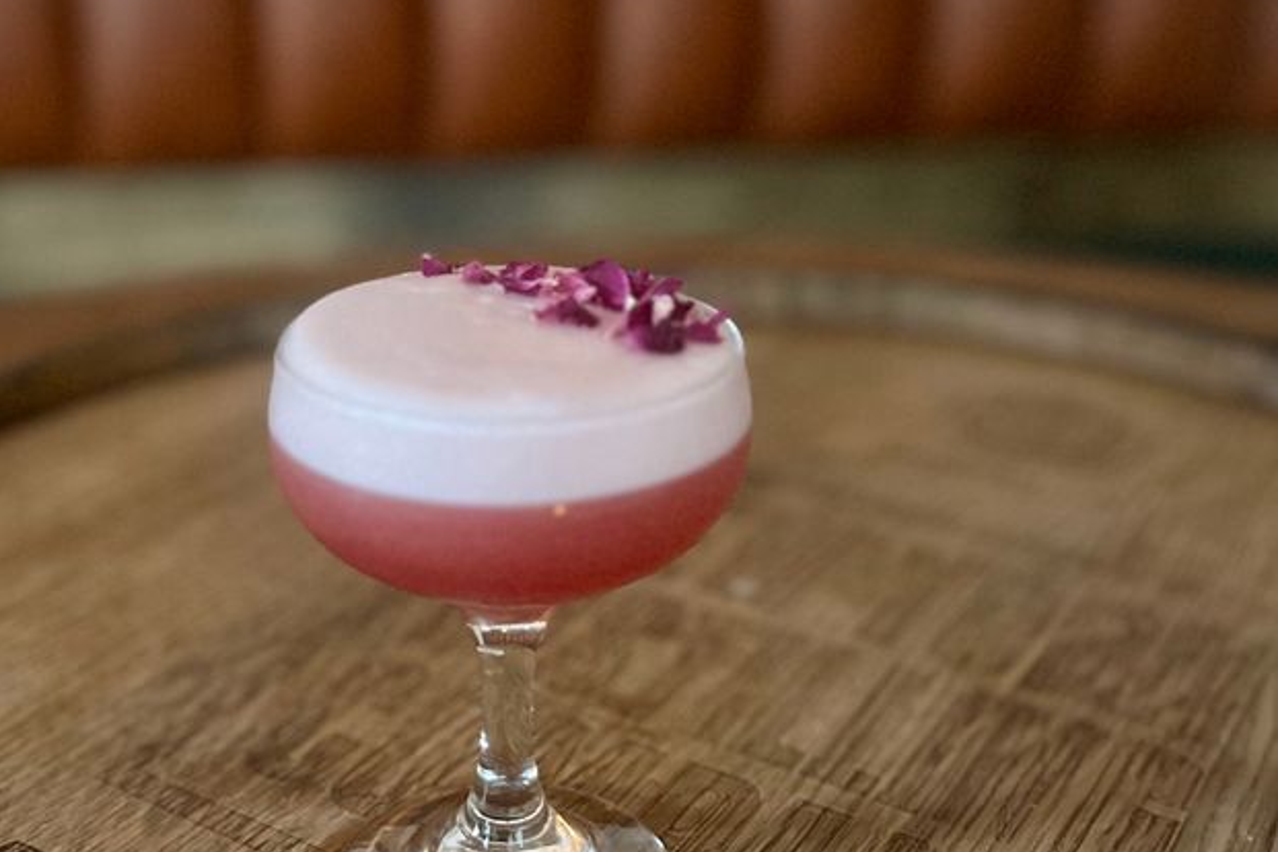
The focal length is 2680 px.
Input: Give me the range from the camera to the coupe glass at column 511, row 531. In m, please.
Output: 0.504
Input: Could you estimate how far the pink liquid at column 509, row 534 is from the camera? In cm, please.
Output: 50.4
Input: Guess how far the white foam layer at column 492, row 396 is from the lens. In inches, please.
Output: 19.4
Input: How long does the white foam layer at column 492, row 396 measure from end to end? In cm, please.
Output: 8.9
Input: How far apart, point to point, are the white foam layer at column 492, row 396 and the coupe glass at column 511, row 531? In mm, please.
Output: 28
